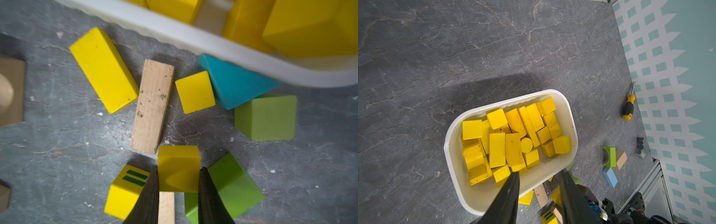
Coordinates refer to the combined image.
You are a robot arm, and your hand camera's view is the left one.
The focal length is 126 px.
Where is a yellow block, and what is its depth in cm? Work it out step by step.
Location: (179, 160)
Edge pixels: (158, 168), (199, 168)
Span in pixels = 199 − 158 = 41 px
Physical span ≈ 2.9 cm
Depth = focal length × physical span / span in pixels = 126 × 2.9 / 41 = 8.9 cm
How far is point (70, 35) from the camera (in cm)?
11.6
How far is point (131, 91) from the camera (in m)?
0.107
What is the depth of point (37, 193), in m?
0.146
